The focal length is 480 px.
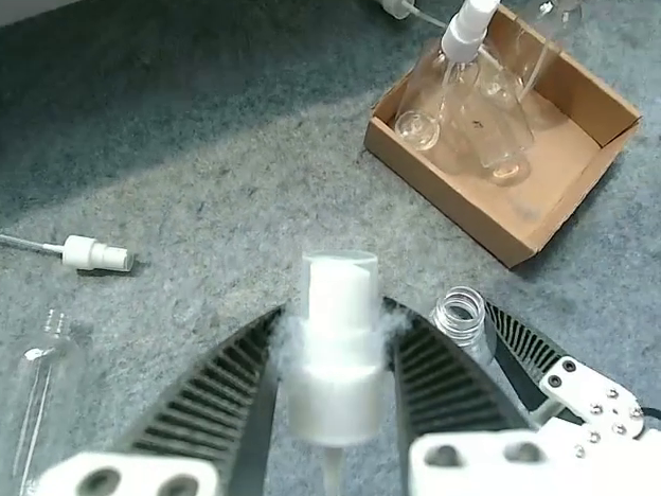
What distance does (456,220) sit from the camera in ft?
1.233

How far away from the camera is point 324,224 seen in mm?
370

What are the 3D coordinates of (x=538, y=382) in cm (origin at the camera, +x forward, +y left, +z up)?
(21.7, -9.4, -6.0)

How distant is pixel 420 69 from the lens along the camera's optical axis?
36.7cm

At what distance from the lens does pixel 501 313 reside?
0.240m

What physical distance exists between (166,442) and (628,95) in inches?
19.09

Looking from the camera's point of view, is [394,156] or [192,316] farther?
[394,156]

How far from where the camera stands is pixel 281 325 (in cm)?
12.1

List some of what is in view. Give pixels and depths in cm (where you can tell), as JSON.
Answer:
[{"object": "empty bottle", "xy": [38, 367], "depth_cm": 32.3}, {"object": "clear bottle", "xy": [459, 311]}]

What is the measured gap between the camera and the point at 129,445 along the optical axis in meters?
0.084

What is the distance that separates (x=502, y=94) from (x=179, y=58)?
277 millimetres

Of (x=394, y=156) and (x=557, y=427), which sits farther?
(x=394, y=156)

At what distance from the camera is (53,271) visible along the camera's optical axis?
342mm

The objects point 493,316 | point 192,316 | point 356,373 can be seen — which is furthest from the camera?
point 192,316

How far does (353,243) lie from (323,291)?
0.843 feet

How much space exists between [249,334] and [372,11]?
1.284 ft

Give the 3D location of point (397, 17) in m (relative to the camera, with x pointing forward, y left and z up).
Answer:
(0.420, -0.059, 0.202)

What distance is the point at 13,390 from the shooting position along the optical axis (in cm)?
31.8
